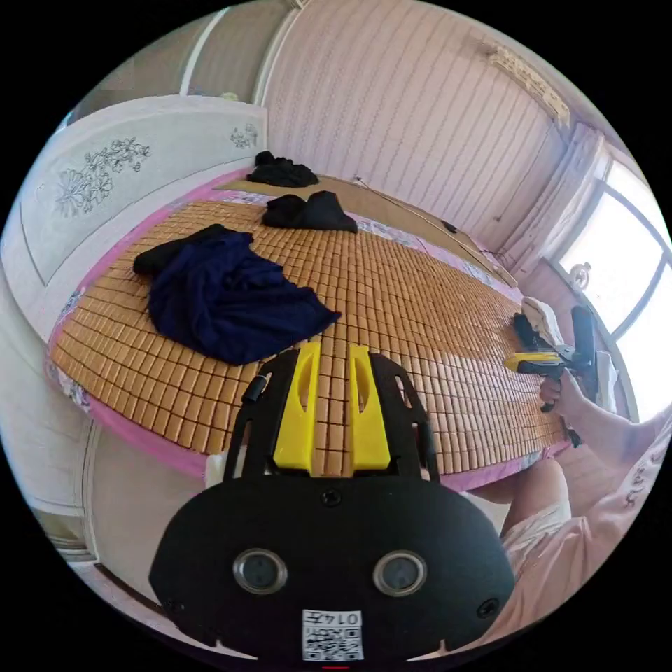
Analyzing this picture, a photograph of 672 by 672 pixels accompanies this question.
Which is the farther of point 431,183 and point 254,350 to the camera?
point 431,183

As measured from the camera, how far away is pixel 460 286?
34.28 inches

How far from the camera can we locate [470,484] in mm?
355

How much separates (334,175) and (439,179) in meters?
1.141

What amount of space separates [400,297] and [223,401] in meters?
0.582

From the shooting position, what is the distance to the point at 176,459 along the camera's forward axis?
23.2cm

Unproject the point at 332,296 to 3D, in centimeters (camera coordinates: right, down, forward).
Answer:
(-1.7, -13.1, 53.9)

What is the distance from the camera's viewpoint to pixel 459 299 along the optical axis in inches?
30.68

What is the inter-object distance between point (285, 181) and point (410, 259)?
1108 mm

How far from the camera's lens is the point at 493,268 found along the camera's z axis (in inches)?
55.38

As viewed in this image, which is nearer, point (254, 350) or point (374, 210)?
point (254, 350)

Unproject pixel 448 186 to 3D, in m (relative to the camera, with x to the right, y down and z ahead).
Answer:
(1.221, -1.738, 1.562)

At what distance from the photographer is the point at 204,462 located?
24.7cm

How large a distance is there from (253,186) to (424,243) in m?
1.195

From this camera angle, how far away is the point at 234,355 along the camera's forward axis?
1.146 ft

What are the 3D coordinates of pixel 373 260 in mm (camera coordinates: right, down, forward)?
(139, -330, 734)

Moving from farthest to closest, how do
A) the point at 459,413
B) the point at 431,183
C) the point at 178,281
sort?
1. the point at 431,183
2. the point at 459,413
3. the point at 178,281

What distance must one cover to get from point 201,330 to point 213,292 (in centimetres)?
9.7

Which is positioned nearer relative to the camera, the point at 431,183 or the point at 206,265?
the point at 206,265

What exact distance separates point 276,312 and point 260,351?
0.339 ft

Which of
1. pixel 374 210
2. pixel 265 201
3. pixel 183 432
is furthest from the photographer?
pixel 374 210

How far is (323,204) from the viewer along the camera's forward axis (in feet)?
2.351

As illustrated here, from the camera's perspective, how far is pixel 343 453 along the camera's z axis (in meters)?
0.313
